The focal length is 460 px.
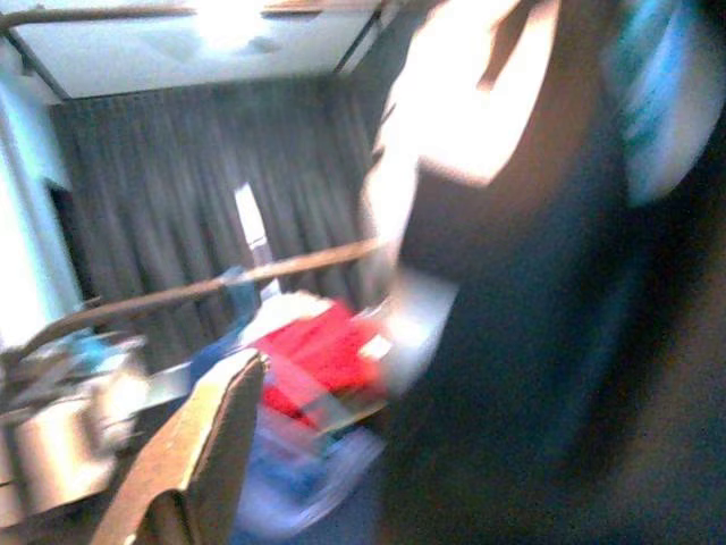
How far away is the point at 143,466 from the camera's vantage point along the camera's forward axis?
7.3 centimetres

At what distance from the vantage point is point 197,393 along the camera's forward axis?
85 mm

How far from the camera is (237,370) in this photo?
90 millimetres

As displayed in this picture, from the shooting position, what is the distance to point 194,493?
0.233 ft
